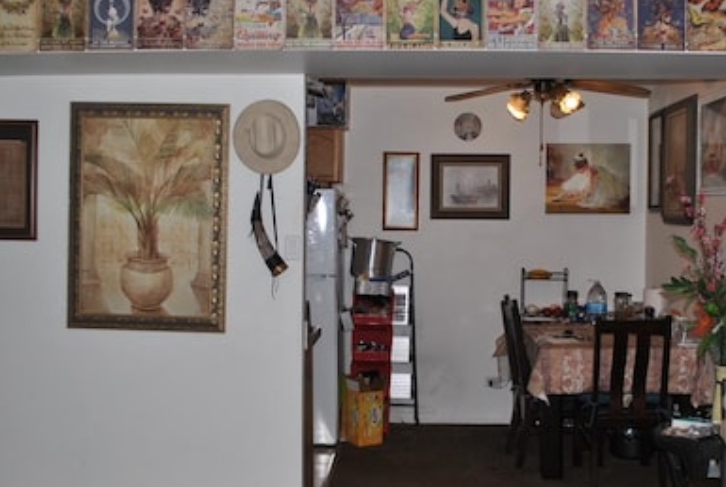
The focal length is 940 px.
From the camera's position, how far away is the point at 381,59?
12.6 feet

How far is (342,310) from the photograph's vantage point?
21.0 feet

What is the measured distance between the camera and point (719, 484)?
10.5ft

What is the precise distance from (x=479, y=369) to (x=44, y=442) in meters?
3.28

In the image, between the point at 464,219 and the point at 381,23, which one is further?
the point at 464,219

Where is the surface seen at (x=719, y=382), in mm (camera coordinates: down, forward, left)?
(542, 3607, -1395)

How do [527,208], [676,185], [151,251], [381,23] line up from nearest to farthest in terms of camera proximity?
[381,23] → [151,251] → [676,185] → [527,208]

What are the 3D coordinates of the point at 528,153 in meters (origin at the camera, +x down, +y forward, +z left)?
(-0.64, 6.68, -1.19)

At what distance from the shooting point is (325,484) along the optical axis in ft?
16.7

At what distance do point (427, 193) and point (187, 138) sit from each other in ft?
9.05

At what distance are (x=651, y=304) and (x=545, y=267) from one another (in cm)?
119

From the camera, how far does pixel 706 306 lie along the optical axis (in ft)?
11.9

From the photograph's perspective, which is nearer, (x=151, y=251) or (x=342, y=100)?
(x=151, y=251)

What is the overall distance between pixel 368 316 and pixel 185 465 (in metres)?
2.17

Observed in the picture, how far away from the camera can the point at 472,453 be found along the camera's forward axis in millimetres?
5766

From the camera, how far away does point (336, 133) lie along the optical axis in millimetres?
6244

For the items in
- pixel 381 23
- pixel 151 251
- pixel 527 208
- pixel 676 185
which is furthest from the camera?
pixel 527 208

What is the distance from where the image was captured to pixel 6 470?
4395 mm

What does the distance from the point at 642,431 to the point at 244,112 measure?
2725 mm

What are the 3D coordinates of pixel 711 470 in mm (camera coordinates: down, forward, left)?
(1099, 4447, -1687)

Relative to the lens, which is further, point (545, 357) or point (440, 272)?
point (440, 272)

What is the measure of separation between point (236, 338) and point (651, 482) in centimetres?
248

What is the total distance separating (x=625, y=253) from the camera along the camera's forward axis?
21.7 feet
